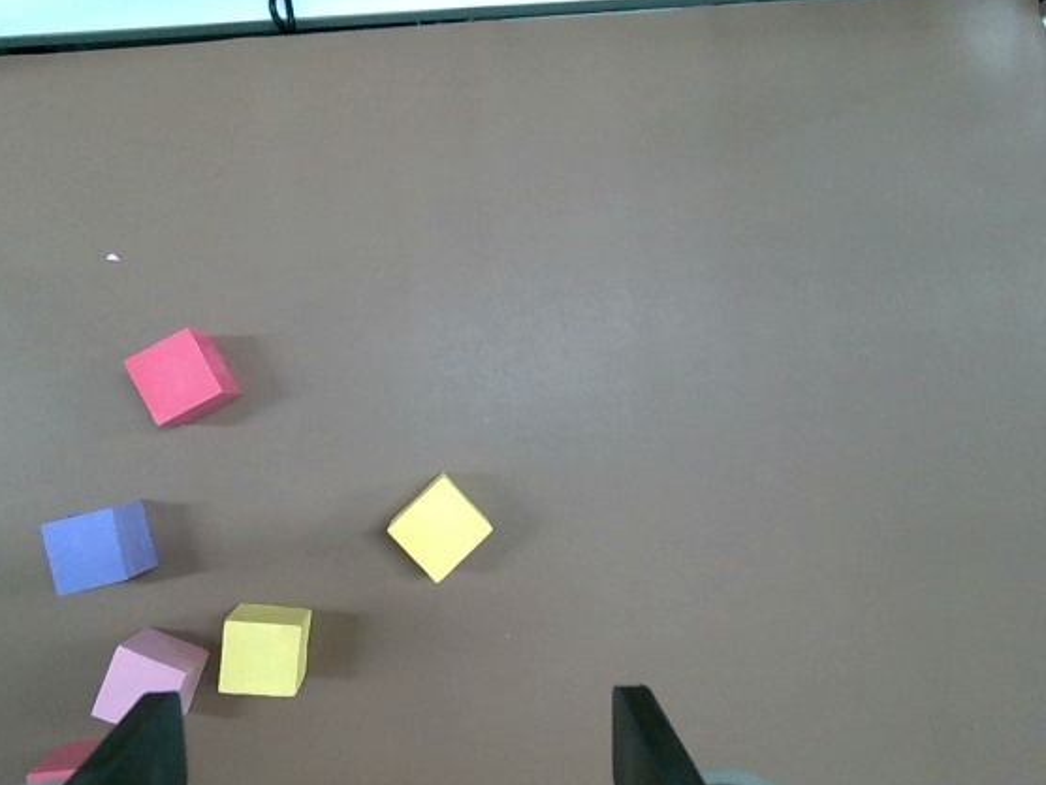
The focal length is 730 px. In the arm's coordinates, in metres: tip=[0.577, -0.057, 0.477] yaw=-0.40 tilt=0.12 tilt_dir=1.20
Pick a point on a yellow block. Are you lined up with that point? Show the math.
Yellow block: pixel (437, 528)
Where the gripper would land: (432, 508)
Gap right in the picture ≈ 0.003 m
Gap up in the picture ≈ -0.016 m
Picture right, in the arm's axes = (cos(yaw), sin(yaw)) = (cos(-0.40), sin(-0.40)) = (0.921, -0.389)
Picture up, in the arm's axes = (-sin(yaw), cos(yaw)) = (0.389, 0.921)
Move = gap right · picture right + gap up · picture up = 0.003 · (0.921, -0.389) + (-0.016) · (0.389, 0.921) = (-0.003, -0.016) m
Goal = tip + move = (0.577, -0.057) + (-0.003, -0.016) = (0.574, -0.073) m
Length of the move = √((-0.003)² + (-0.016)²) = 0.016 m
Lined up (within 0.02 m)? 0.016 < 0.02, so yes
